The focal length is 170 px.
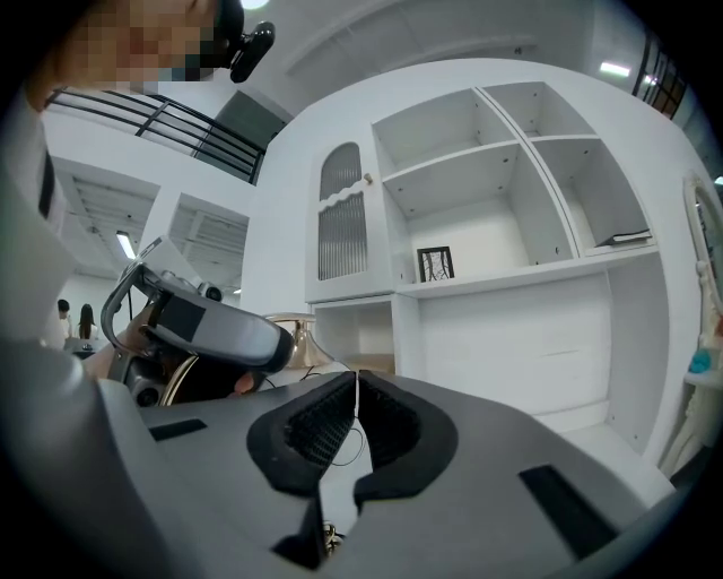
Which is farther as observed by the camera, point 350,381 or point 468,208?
point 468,208

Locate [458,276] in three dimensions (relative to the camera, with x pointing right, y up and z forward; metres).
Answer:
(0.315, 0.032, 0.514)

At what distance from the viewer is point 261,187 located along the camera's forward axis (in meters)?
1.66

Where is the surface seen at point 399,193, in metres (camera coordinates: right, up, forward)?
(0.118, 0.288, 0.487)

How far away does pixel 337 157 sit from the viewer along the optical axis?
54.8 cm

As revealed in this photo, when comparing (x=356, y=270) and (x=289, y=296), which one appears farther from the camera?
(x=289, y=296)

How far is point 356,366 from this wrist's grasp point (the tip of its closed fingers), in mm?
420

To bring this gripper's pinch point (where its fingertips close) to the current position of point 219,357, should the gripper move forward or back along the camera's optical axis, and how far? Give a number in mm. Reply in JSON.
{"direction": "back", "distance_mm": 39}

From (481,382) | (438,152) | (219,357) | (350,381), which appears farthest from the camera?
(438,152)

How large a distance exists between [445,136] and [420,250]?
1.668 feet

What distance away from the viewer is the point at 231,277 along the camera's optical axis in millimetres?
4049

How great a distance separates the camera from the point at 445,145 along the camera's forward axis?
22.08 inches

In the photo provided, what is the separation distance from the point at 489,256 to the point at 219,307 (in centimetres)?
63.4

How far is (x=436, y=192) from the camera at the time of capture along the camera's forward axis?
18.68 inches

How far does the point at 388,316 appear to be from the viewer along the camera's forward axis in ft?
2.09

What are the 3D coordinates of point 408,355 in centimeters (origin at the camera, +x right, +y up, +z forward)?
(11.5, -17.0, 39.3)

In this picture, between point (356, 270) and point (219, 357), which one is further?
point (356, 270)

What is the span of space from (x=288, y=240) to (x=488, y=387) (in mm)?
1290

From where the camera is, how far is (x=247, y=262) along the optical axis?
1.48 meters

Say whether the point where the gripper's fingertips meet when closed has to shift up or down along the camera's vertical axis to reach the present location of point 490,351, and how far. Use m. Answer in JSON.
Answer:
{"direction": "down", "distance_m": 0.144}

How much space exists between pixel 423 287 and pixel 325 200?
1.407 ft

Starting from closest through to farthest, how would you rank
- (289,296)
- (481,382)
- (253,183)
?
(481,382) < (289,296) < (253,183)

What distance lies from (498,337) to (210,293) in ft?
2.13

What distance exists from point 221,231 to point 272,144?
4.883ft

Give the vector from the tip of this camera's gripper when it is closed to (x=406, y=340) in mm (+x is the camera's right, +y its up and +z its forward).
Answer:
(115, -79, 288)

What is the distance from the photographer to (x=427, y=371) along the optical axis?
0.52m

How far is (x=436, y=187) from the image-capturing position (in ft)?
1.48
